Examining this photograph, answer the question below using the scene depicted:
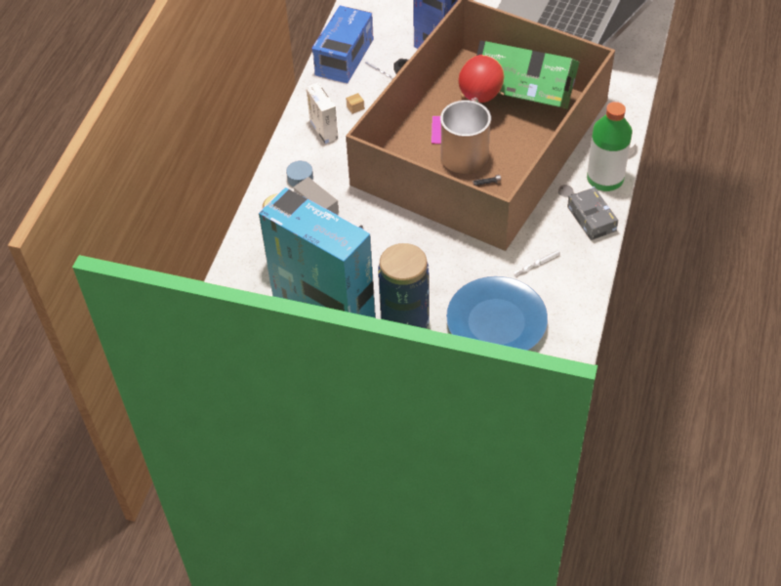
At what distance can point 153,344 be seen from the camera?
1633 millimetres

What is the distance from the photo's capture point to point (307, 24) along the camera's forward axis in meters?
3.503

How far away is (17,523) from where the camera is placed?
101.29 inches

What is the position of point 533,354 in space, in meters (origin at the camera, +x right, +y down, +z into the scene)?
(0.167, 0.071, 1.440)

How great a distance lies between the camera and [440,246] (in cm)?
202.1

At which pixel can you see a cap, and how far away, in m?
(299,172), 2.102 m

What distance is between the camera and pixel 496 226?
1.975 metres

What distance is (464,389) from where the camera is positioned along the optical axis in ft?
4.949

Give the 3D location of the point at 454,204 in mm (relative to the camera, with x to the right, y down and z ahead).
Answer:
(104, -143, 1993)

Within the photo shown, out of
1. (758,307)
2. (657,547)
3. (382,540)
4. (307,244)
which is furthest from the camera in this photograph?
(758,307)

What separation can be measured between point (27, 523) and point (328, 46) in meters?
1.181

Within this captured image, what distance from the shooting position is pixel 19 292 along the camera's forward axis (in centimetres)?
294.5

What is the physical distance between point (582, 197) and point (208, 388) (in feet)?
2.385

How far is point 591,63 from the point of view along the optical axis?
2.165m

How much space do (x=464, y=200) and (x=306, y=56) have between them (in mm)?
1579

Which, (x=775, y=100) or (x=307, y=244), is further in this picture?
(x=775, y=100)

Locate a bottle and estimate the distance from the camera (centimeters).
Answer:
[609, 149], 200.5 centimeters

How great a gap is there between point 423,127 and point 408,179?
208 millimetres

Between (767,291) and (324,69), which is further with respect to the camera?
(767,291)
